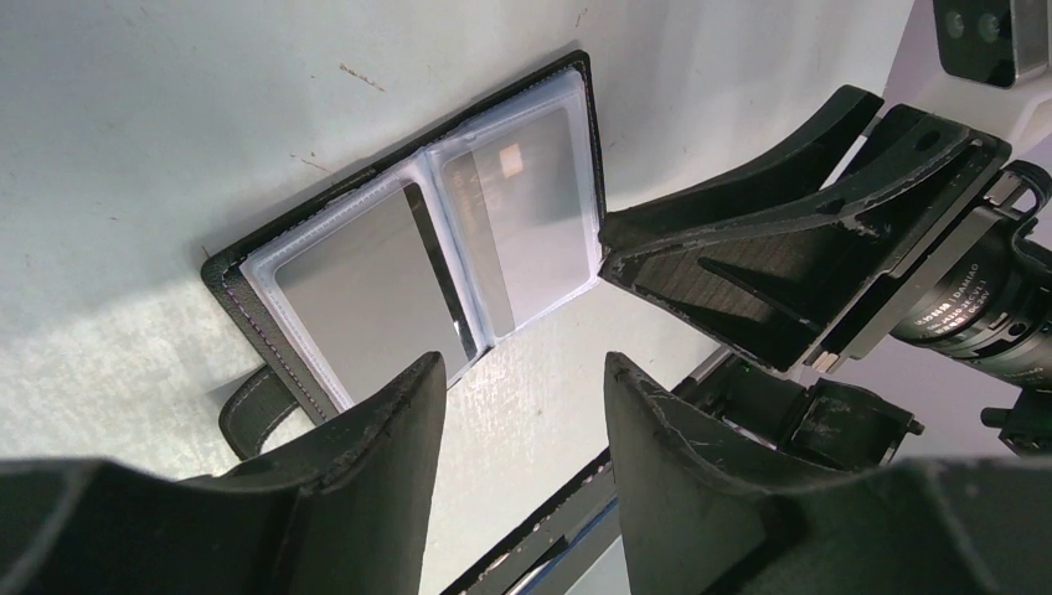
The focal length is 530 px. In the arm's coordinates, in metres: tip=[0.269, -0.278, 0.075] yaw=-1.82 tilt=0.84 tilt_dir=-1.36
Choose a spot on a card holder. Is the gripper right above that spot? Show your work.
Card holder: at (443, 248)
Spot straight below the gripper: (398, 286)
Offset right in the picture ~ 0.022 m
Offset up in the picture ~ 0.008 m
Picture right, in the arm's axes = (cos(yaw), sin(yaw)) = (cos(-1.82), sin(-1.82)) = (-0.247, -0.969)
Picture up, in the arm's axes = (-sin(yaw), cos(yaw)) = (0.969, -0.247)
Move = offset right * picture right + offset up * picture up = 0.022 * (-0.247, -0.969) + 0.008 * (0.969, -0.247) = (0.002, -0.023) m
New position = tip + move = (0.269, -0.278) + (0.002, -0.023) = (0.271, -0.301) m
Distance to move = sqrt(0.002**2 + (-0.023)**2) = 0.023 m
Lined up (within 0.02 m)? 0.023 >= 0.02, so no
